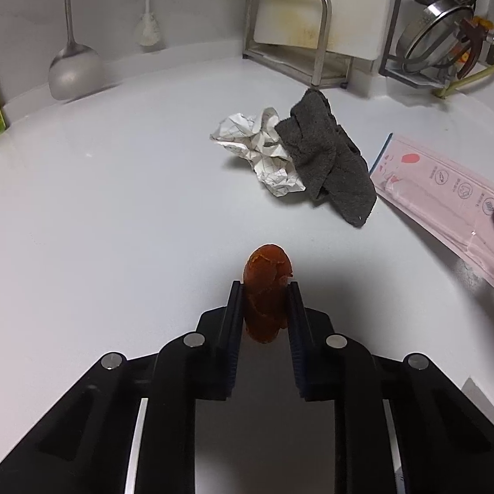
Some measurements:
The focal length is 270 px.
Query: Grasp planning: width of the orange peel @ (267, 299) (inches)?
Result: 0.7 in or so.
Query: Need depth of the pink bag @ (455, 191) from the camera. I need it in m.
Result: Close to 0.150 m.
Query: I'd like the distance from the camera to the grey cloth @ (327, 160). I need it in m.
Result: Around 0.165 m.
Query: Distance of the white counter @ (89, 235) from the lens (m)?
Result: I'd say 0.166 m.
